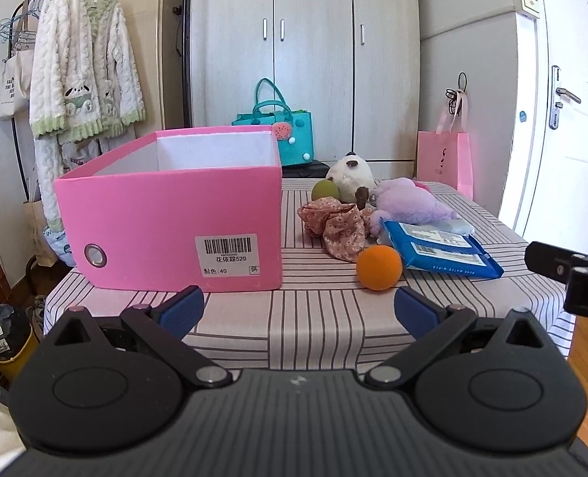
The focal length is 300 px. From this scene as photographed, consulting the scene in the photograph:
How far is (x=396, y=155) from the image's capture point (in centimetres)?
128.3

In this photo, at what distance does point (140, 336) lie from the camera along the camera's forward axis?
0.239ft

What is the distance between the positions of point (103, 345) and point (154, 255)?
0.167 meters

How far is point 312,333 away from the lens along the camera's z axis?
0.204 meters

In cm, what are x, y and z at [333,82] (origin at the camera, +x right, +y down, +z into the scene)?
(16.3, -64.2, 109.2)

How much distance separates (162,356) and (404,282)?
23.1cm

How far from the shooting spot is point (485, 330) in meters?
0.074

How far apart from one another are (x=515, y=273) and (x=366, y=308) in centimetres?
18.5

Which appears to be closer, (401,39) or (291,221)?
(291,221)

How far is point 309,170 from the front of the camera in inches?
42.02

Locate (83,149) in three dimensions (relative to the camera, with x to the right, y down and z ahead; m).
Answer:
(-0.964, -0.388, 1.052)

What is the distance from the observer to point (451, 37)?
0.850 meters

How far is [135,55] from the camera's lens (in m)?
0.969

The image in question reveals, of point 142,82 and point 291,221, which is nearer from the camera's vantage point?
point 291,221

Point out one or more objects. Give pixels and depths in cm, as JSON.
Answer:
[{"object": "blue wipes pack", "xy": [437, 249], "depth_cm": 26.5}, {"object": "orange ball", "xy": [378, 268], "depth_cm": 23.1}, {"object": "pink box", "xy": [167, 229], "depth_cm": 20.9}, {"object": "striped table", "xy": [314, 311], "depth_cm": 22.3}]

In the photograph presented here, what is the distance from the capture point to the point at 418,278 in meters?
0.260

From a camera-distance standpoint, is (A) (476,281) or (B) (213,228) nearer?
(B) (213,228)

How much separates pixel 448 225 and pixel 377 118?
1.027 metres
